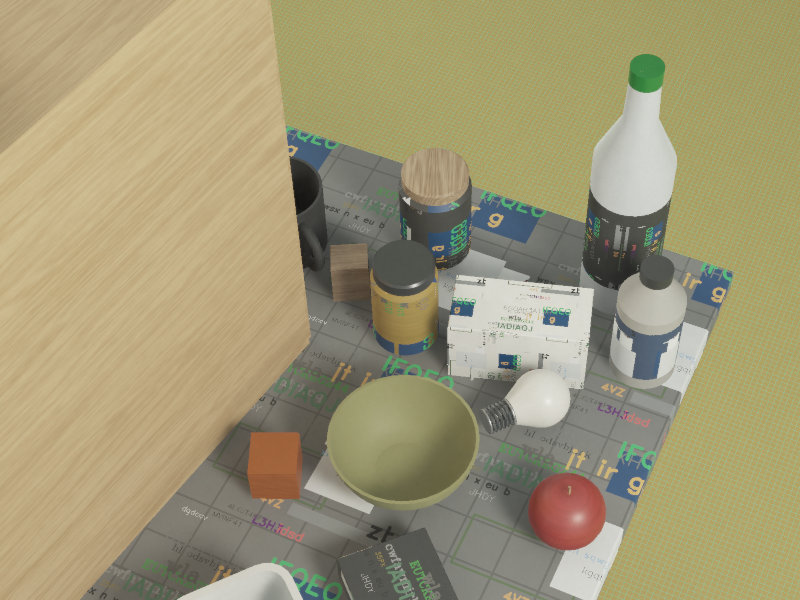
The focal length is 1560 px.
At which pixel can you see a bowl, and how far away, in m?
[403, 442], 1.450 m

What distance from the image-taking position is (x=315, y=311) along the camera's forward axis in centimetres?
155.1

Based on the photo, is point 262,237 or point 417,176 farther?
point 417,176

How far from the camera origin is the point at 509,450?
4.746ft

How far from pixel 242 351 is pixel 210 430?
0.082 metres

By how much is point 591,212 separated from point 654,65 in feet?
0.591

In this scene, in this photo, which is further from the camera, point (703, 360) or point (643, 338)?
point (703, 360)

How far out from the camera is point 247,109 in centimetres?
122.7

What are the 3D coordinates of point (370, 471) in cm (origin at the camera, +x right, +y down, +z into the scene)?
(-2.7, 15.7, 143.1)

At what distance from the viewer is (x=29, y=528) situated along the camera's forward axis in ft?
4.058

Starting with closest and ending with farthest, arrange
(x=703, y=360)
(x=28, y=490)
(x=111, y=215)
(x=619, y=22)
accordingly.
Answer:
(x=111, y=215) < (x=28, y=490) < (x=703, y=360) < (x=619, y=22)

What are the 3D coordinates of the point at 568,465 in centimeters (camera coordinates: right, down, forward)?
(15.5, 15.2, 143.5)

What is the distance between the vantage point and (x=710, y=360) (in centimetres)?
234.9

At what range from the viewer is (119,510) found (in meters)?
1.352

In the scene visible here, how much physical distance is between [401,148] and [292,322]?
1.195m

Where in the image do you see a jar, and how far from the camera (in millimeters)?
(404,297), 1442 millimeters

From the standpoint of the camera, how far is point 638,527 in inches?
85.78

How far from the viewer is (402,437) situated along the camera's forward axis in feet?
4.765

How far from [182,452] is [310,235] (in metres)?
0.256
